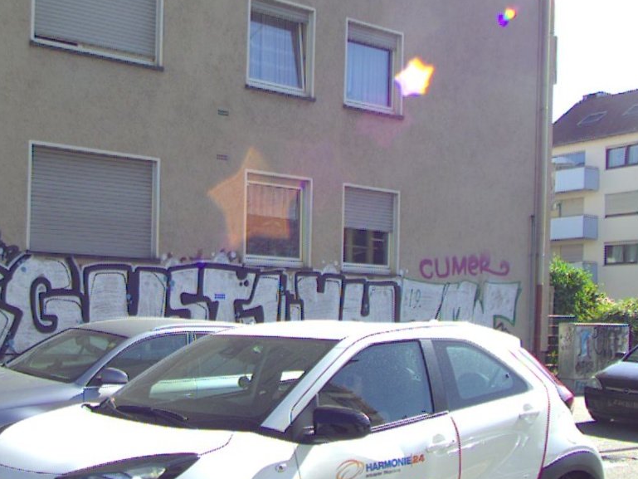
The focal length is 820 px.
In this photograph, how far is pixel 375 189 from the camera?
1539 centimetres

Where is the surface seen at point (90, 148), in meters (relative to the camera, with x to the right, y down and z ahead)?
(-3.25, -1.28, 11.47)

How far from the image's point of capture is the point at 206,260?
1258 cm

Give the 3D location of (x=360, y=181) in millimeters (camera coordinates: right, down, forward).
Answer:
(648, -959, 14992)

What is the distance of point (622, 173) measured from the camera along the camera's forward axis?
175 ft

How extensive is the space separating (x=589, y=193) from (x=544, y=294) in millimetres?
36219

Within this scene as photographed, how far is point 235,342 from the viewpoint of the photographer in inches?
203

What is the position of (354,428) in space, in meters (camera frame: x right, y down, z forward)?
(0.16, 0.85, 3.90)

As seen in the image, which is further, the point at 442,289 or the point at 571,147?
the point at 571,147

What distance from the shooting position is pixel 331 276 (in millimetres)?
14330

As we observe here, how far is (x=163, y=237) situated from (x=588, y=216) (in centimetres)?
4569

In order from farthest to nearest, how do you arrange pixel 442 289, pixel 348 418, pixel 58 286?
1. pixel 442 289
2. pixel 58 286
3. pixel 348 418

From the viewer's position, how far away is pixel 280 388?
5.46 m

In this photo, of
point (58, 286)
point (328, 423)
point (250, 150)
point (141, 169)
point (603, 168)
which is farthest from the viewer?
point (603, 168)

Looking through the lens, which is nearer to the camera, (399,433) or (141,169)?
(399,433)

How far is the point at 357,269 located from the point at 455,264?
255 cm

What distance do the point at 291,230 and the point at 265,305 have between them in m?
1.42

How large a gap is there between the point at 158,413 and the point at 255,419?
1.94 feet

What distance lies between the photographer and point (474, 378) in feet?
15.0

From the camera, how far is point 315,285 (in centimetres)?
1423

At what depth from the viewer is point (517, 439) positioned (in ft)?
15.2

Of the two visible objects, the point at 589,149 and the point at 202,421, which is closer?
the point at 202,421

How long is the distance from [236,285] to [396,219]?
3.82 meters
